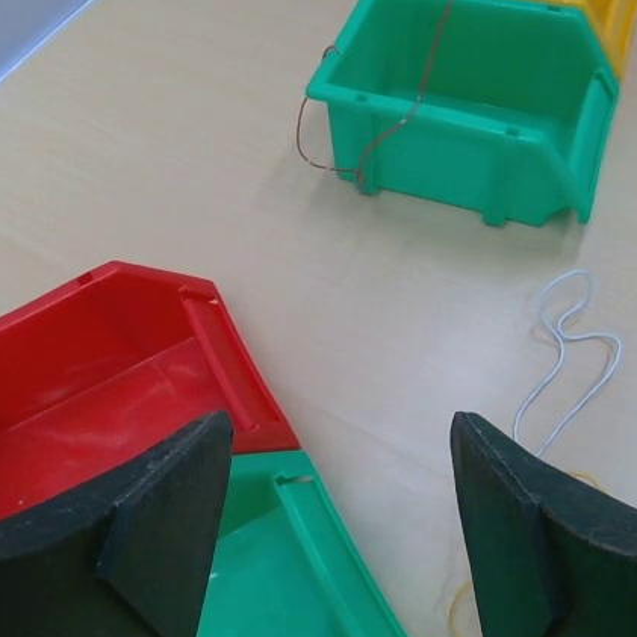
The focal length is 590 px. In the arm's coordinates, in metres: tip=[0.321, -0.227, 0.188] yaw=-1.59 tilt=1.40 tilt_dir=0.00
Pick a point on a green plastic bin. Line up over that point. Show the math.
Green plastic bin: at (303, 636)
Going straight down, the gripper lands at: (380, 557)
Error right in the image ≈ -0.038 m
Error up in the image ≈ -0.037 m
Image right, in the arm's axes = (cos(yaw), sin(yaw)) = (cos(-1.59), sin(-1.59)) = (-0.019, -1.000)
Image up, in the arm's axes = (-sin(yaw), cos(yaw)) = (1.000, -0.019)
Move = error right × image right + error up × image up = -0.038 × (-0.019, -1.000) + (-0.037) × (1.000, -0.019) = (-0.036, 0.039) m
Goal = tip + move = (0.321, -0.227) + (-0.036, 0.039) = (0.285, -0.188) m
Length of the move = √((-0.036)² + 0.039²) = 0.053 m
Lined up before moving (within 0.02 m)? 0.053 ≥ 0.02, so no
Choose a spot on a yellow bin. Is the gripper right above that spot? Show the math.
Yellow bin: at (612, 8)
Going straight down, the gripper lands at: (380, 557)
Error right in the image ≈ 0.171 m
Error up in the image ≈ 0.356 m
Image right, in the arm's axes = (cos(yaw), sin(yaw)) = (cos(-1.59), sin(-1.59)) = (-0.019, -1.000)
Image up, in the arm's axes = (-sin(yaw), cos(yaw)) = (1.000, -0.019)
Move = error right × image right + error up × image up = 0.171 × (-0.019, -1.000) + 0.356 × (1.000, -0.019) = (0.353, -0.178) m
Goal = tip + move = (0.321, -0.227) + (0.353, -0.178) = (0.674, -0.405) m
Length of the move = √(0.353² + (-0.178)²) = 0.395 m
Lined up (within 0.02 m)? 0.395 ≥ 0.02, so no
